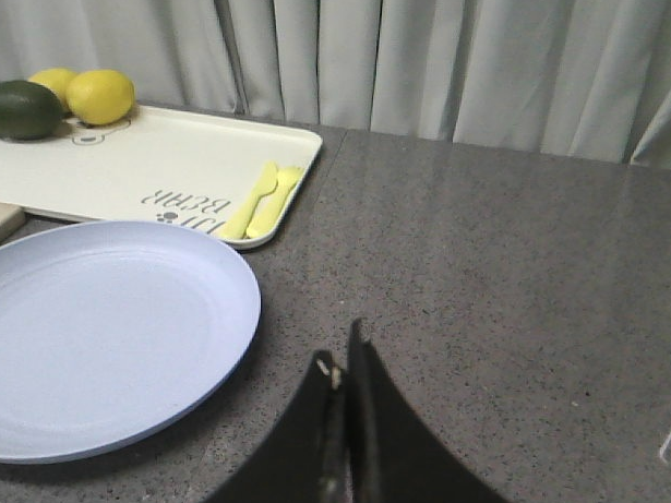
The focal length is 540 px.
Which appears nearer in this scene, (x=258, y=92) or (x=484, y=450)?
(x=484, y=450)

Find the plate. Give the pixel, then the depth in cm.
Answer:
(99,333), 38.8 cm

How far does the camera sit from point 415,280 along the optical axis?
1.528ft

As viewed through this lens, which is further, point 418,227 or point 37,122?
point 37,122

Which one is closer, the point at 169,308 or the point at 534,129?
the point at 169,308

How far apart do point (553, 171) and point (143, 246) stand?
486 millimetres

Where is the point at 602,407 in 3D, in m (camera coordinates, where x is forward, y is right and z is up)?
(0.368, 0.180, -0.105)

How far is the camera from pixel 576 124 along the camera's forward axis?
68.4 cm

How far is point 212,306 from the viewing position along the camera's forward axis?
1.359ft

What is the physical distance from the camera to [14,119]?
59.7 cm

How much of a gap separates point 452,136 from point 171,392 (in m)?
0.522

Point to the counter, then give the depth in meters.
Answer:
[513,277], 0.480 meters

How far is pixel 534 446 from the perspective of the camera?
339mm

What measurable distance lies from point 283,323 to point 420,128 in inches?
16.30

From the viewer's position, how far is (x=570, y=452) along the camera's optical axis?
33.8cm

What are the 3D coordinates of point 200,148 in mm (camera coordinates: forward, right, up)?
(641, -162, 123)

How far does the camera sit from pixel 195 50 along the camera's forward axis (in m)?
0.719

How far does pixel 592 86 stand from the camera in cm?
65.1

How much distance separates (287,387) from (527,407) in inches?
6.34

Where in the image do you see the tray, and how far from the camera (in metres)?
[154, 157], 0.613 metres
